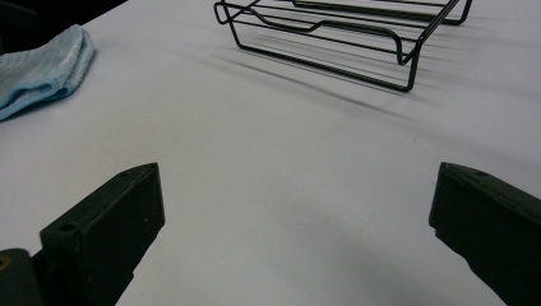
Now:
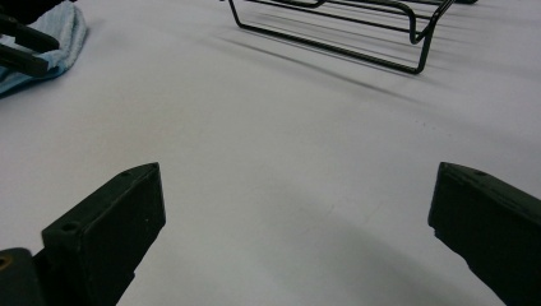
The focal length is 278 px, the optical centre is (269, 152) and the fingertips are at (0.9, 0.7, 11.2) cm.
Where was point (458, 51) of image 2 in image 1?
[446, 70]
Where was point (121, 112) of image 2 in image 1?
[126, 130]
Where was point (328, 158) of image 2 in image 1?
[323, 173]
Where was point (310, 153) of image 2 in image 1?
[306, 168]
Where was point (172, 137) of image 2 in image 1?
[175, 153]
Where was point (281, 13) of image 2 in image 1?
[278, 35]
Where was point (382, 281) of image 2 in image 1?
[375, 290]
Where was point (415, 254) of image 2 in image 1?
[406, 264]
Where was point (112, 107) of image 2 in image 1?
[117, 126]
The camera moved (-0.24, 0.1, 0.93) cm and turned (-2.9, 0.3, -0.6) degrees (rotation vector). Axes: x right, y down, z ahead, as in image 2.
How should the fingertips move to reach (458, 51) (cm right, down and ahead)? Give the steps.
Same point in image 1: (446, 70)
Lens distortion: small, but there's too little parallax to triangulate reliably
Estimated depth ≈ 20.7 cm
Right of the camera = (x - centre x) · depth / focal length = (458 - 269) · 20.7 / 278 = 14.1 cm
Down from the camera = (y - centre y) · depth / focal length = (51 - 152) · 20.7 / 278 = -7.5 cm
Offset = (right, down, depth) - fingertips = (14.1, -7.5, 20.7) - (0.9, 0.7, 11.2) = (13.2, -8.2, 9.5) cm
Between the fingers? no
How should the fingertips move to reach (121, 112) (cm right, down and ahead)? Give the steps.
Same point in image 1: (126, 130)
Lens distortion: small
With the camera's turn undone = (126, 130) rotated by (2.9, -0.3, 0.6) degrees = (124, 114)
Disparity in x = 124 - 121 = 3 px, too small to triangulate
Estimated depth ≈ 25.4 cm
Right of the camera = (x - centre x) · depth / focal length = (121 - 269) · 25.4 / 278 = -13.5 cm
Down from the camera = (y - centre y) · depth / focal length = (112 - 152) · 25.4 / 278 = -3.7 cm
Offset = (right, down, depth) - fingertips = (-13.5, -3.7, 25.4) - (0.9, 0.7, 11.2) = (-14.4, -4.4, 14.2) cm
Between the fingers? no
